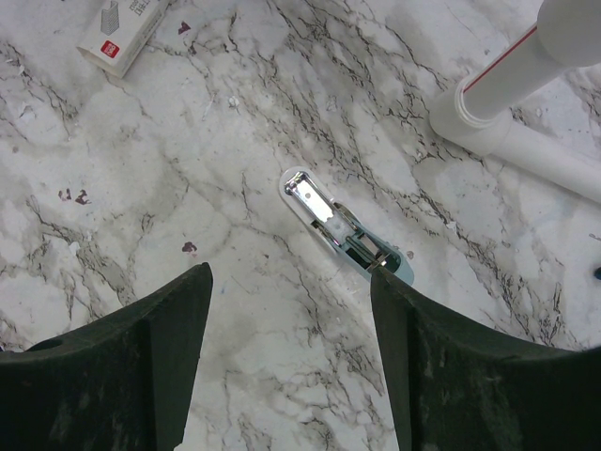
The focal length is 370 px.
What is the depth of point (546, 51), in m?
0.15
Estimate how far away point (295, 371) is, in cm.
25.7
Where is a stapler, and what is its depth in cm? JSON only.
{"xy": [343, 230], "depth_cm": 24.1}
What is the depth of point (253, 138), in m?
0.26
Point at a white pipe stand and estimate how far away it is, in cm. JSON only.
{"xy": [526, 85], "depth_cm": 17.2}
